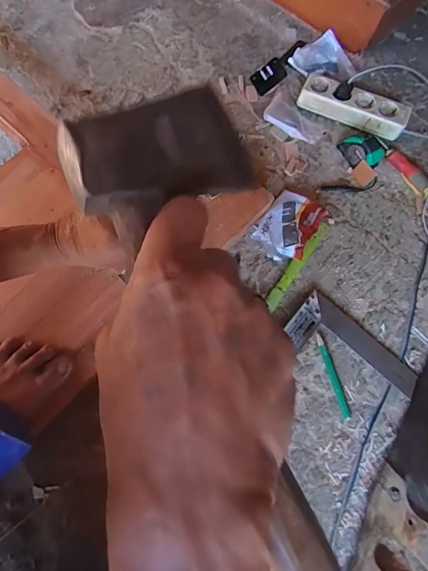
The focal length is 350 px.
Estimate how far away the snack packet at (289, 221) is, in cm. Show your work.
Endpoints: (306, 197), (268, 257)
Real size ≈ 12.5 cm
Size in the image = √((306 - 268)² + (257 - 197)²) = 71 px
Depth = focal length · real size / size in the image = 350 · 12.5 / 71 = 61.6 cm
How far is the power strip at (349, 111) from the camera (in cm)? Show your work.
Endpoints: (301, 88), (406, 127)
Real size ≈ 21.7 cm
Size in the image = √((406 - 301)² + (127 - 88)²) = 112 px
Depth = focal length · real size / size in the image = 350 · 21.7 / 112 = 67.8 cm
